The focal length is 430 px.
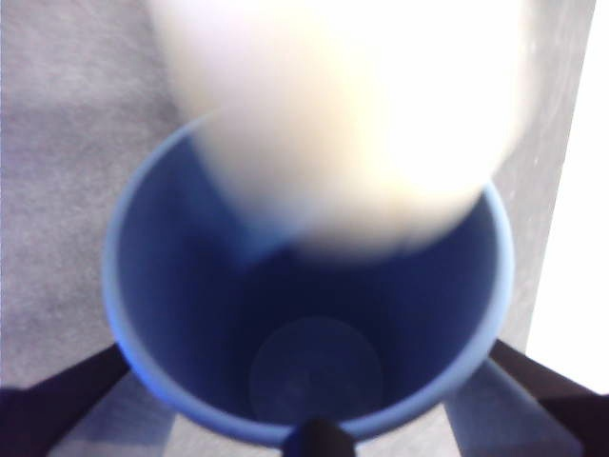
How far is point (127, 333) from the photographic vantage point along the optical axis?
7.1 cm

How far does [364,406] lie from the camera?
0.142 m

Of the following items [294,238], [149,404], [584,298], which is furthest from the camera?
[584,298]

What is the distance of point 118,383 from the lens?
8.3 cm

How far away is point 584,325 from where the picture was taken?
674mm

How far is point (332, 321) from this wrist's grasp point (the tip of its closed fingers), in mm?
28

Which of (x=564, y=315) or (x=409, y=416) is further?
(x=564, y=315)

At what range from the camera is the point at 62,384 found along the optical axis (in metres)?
0.080

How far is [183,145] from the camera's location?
0.094 metres

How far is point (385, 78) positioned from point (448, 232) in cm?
20.4

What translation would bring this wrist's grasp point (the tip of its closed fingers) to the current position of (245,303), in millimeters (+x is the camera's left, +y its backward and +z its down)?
(21, -3, -2)

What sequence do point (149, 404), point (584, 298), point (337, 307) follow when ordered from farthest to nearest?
1. point (584, 298)
2. point (337, 307)
3. point (149, 404)

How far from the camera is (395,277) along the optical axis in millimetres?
125

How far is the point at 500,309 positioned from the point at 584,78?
2.131 feet

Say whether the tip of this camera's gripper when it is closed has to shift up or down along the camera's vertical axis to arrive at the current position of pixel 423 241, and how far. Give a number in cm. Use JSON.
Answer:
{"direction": "up", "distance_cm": 2.2}

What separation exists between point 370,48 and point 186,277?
206 millimetres

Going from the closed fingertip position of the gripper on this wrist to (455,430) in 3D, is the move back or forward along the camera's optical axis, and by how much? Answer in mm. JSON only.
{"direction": "back", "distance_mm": 27}

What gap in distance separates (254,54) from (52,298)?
134mm

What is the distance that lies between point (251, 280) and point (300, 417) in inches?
1.90

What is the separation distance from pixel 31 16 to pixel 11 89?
2.4 centimetres

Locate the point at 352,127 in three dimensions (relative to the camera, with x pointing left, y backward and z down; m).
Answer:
(-0.010, -0.111, -0.026)

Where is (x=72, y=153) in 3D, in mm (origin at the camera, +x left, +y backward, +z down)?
(86, -155, -26)

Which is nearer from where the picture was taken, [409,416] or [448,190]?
[409,416]

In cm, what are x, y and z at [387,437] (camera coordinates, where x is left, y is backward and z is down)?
(-7.4, -42.1, 20.6)

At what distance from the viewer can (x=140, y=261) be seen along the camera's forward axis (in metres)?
0.085

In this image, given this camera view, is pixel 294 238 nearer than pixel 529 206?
Yes

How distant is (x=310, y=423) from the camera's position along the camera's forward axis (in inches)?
2.53
